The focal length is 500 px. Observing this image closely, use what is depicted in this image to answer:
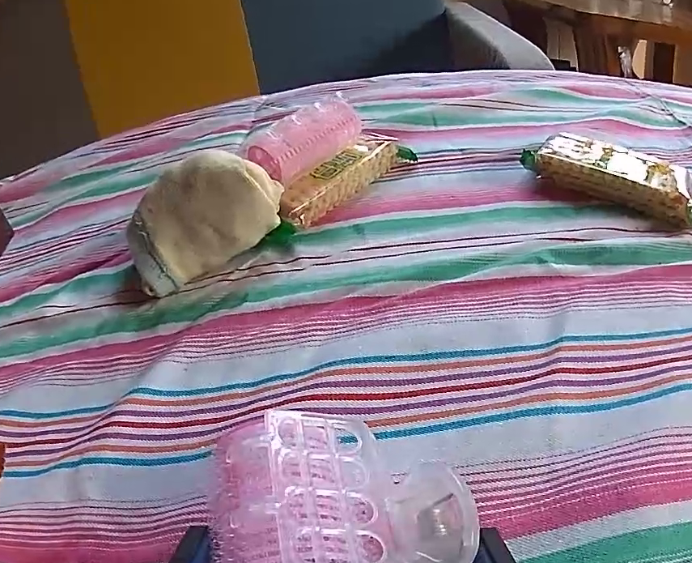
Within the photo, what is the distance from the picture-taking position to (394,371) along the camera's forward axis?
0.548ft

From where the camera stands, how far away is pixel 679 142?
299 mm

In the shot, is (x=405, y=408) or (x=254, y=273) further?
(x=254, y=273)

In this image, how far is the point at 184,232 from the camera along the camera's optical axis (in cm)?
22.1

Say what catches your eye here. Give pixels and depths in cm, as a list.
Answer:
- pink hair roller (318,549): 8.9 cm

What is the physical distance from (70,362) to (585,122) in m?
0.360

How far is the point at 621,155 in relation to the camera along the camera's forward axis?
248 mm

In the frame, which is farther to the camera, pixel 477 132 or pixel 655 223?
pixel 477 132

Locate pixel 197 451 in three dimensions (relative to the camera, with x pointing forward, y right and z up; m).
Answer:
(0.152, -0.049, -0.055)

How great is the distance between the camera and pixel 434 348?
0.173 m

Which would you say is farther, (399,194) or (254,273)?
(399,194)

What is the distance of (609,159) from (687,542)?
8.16 inches

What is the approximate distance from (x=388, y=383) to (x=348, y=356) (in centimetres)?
2.0

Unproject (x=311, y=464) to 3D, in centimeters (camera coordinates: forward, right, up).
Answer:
(10.6, -0.8, -4.1)

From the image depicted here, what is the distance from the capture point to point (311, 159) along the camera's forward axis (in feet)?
0.846

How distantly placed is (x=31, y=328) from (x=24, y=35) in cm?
104.9

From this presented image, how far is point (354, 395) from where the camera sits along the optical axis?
0.161m

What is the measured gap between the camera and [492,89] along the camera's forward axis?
39.0 centimetres
